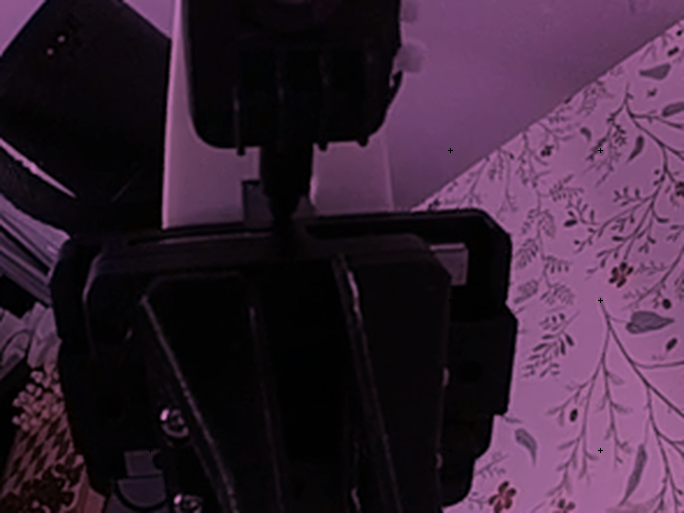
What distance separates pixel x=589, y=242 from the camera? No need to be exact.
53 centimetres.

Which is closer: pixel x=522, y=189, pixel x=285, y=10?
Pixel x=285, y=10.

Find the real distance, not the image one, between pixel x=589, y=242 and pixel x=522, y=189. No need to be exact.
11 centimetres.

